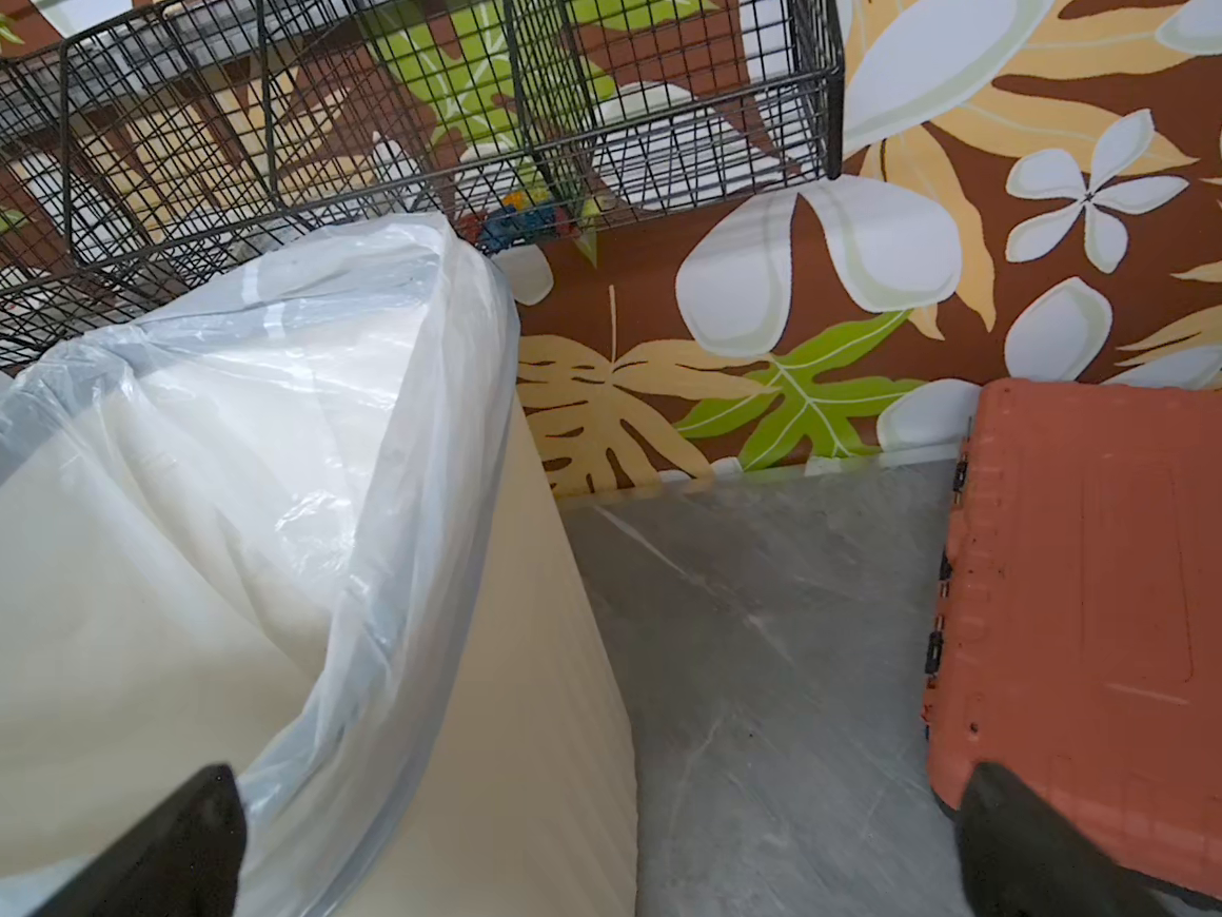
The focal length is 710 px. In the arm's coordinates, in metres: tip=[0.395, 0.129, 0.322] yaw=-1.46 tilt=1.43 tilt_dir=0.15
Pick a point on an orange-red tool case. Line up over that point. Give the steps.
Orange-red tool case: at (1131, 642)
Where the gripper would land: below the image
Gap right in the image ≈ 0.188 m
Gap up in the image ≈ 0.166 m
Image right, in the arm's axes = (cos(yaw), sin(yaw)) = (cos(-1.46), sin(-1.46)) = (0.111, -0.994)
Image up, in the arm's axes = (-sin(yaw), cos(yaw)) = (0.994, 0.111)
Move = gap right × image right + gap up × image up = 0.188 × (0.111, -0.994) + 0.166 × (0.994, 0.111) = (0.186, -0.168) m
New position = tip + move = (0.395, 0.129) + (0.186, -0.168) = (0.581, -0.039) m
Length of the move = √(0.186² + (-0.168)²) = 0.251 m
Already lined up (within 0.02 m)? 0.251 ≥ 0.02, so no
